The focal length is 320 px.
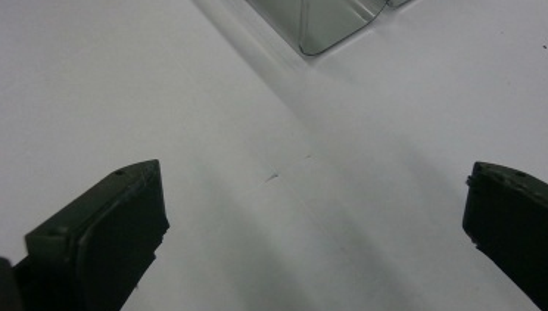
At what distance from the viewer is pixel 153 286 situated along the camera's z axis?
5.01 inches

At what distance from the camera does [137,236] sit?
0.253 ft

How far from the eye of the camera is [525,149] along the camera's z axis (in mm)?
145

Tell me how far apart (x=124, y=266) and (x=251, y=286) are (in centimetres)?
6.5

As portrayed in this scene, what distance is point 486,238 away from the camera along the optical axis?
8.1cm

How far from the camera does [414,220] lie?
134 millimetres

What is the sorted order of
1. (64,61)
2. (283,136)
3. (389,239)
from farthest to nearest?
(64,61), (283,136), (389,239)

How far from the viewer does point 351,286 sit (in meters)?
0.12

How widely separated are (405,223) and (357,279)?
3.2cm

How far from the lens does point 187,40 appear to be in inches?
6.98

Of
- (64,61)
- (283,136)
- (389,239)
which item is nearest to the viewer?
(389,239)

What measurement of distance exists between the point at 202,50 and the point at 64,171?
0.292ft

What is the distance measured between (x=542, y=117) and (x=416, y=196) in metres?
0.08

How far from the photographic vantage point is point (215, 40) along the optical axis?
177 millimetres

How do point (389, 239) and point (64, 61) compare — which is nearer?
point (389, 239)

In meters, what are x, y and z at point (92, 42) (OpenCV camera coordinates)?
(-0.100, -0.063, 0.179)

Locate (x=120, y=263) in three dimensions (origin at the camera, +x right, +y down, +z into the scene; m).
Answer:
(-0.033, 0.023, 0.071)

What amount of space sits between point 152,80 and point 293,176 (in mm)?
89

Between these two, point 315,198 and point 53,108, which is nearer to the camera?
point 315,198

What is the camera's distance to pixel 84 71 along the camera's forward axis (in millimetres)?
171

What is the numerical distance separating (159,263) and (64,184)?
5.8 centimetres

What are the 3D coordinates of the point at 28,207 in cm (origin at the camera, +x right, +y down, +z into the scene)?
(-10.6, 2.2, 14.2)
